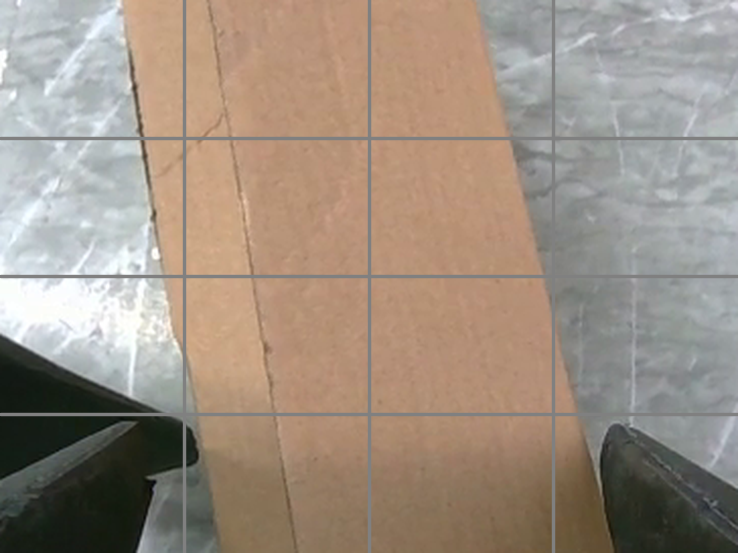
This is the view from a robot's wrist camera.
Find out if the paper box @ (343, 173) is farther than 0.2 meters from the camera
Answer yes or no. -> no
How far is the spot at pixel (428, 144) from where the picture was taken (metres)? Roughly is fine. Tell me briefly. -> Roughly 0.15 meters.
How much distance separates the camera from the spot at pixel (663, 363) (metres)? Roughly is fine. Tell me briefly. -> Estimated at 0.33 meters.
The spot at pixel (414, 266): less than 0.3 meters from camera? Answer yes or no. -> yes
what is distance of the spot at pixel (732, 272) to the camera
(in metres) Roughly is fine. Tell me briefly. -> Roughly 0.34 meters from the viewpoint.
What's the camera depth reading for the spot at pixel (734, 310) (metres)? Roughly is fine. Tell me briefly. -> I'd estimate 0.33 meters.
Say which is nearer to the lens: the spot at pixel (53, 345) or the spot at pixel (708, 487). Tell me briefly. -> Going with the spot at pixel (708, 487).
